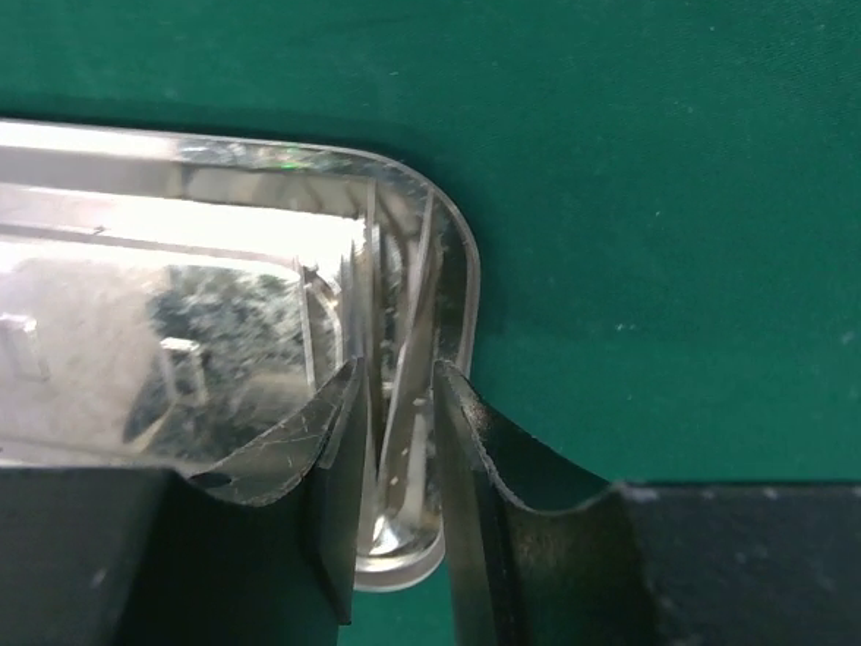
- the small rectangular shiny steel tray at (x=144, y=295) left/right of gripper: Left.
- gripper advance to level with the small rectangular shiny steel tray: 0.034 m.
